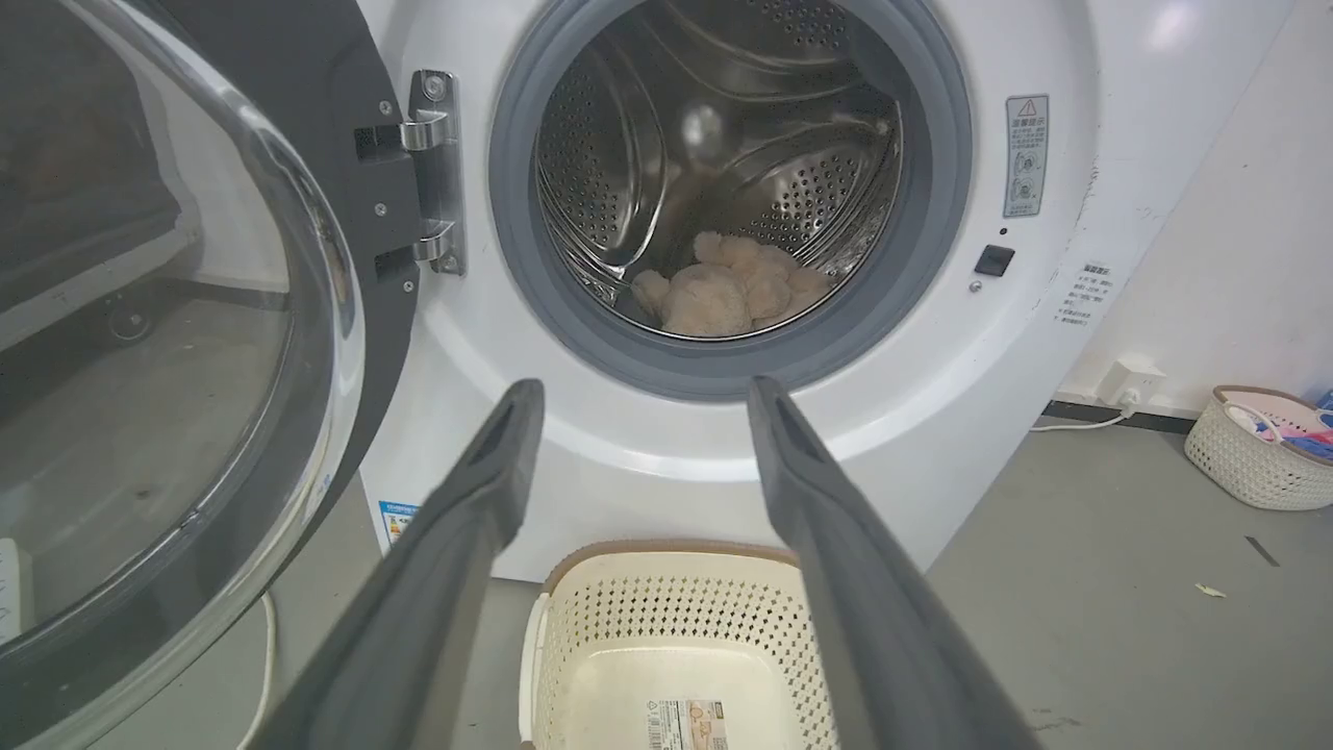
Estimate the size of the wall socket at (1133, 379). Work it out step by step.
True size ≈ 11.6 cm
Endpoints: (1115, 406), (1147, 359)
Apparent size = √((1147 − 1115)² + (406 − 359)²) = 57 px
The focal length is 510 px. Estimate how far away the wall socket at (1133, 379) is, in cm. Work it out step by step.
Depth = focal length × true size / apparent size = 510 × 11.6 / 57 = 103.8 cm
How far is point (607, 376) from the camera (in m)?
0.45
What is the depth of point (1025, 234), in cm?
36.3
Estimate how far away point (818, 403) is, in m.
0.46
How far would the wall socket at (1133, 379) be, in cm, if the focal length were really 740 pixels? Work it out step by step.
Depth = focal length × true size / apparent size = 740 × 11.6 / 57 = 150.6 cm
